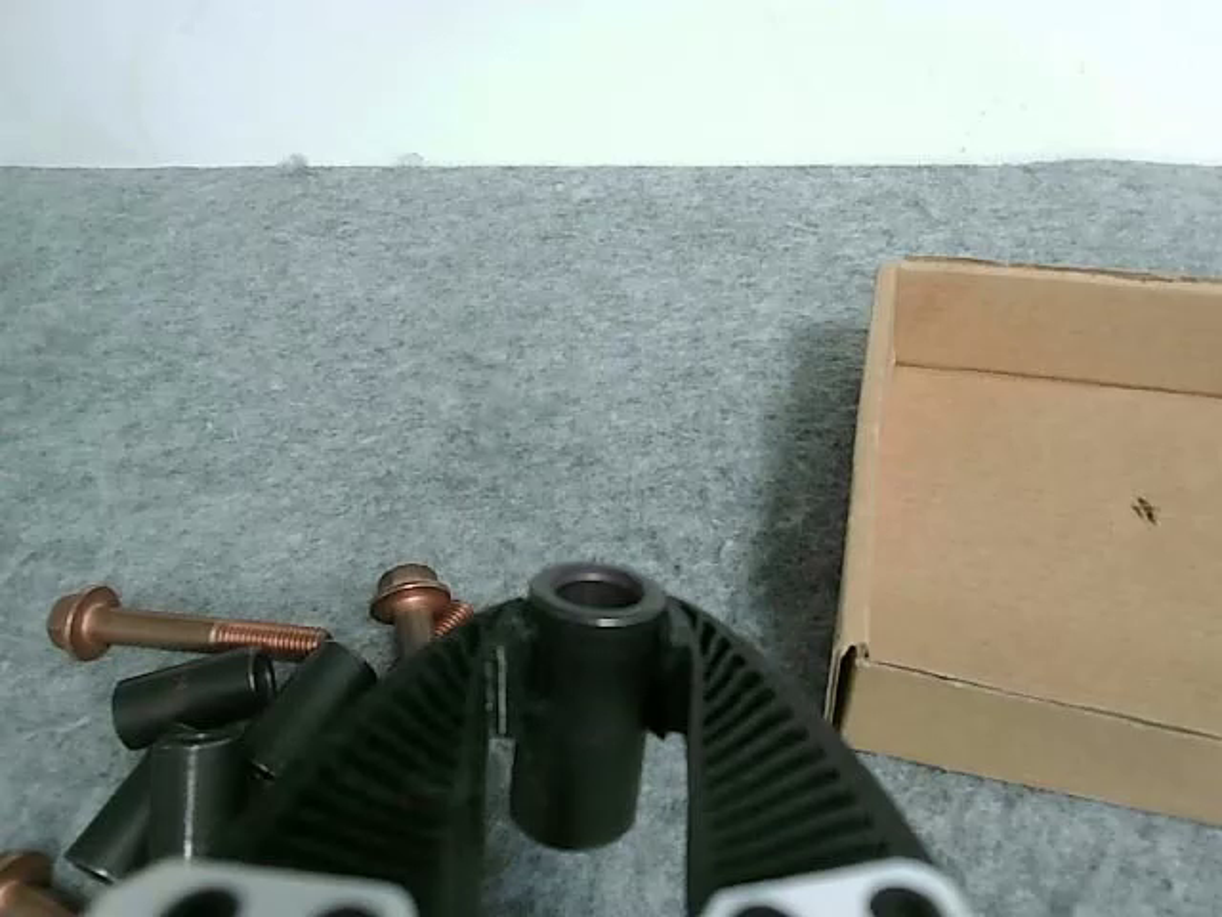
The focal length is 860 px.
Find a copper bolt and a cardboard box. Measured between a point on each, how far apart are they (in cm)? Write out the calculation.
Copper bolt: at (86, 621), depth ≈ 23.0 cm
Cardboard box: at (1028, 635), depth ≈ 21.9 cm
Offset across the image ≈ 24.6 cm
Depth offset = 23.0 - 21.9 = 1.1 cm
Distance = √(offset across the image² + depth offset²) = √(24.6² + 1.1²) = 24.6 cm
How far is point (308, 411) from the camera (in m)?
0.305
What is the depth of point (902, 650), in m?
0.218
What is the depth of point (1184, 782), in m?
0.174
